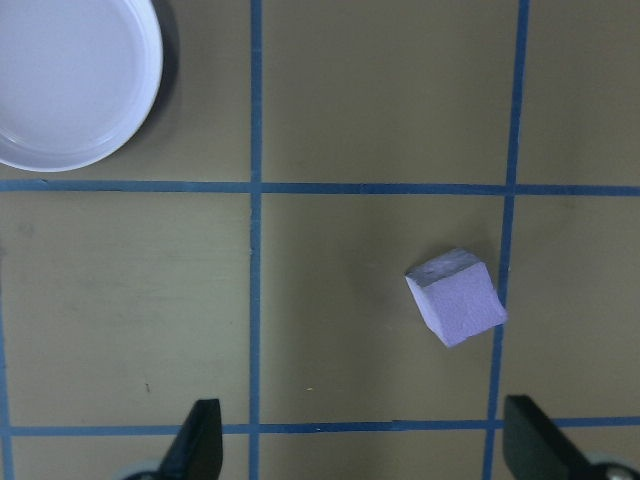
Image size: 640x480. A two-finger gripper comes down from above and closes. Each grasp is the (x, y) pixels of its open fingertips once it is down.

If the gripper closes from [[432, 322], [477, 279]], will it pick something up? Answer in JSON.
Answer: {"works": false, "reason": "too_narrow"}

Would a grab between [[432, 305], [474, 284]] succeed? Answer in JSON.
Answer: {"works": false, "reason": "too_narrow"}

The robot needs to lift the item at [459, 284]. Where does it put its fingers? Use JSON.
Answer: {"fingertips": [[413, 313], [493, 277]]}

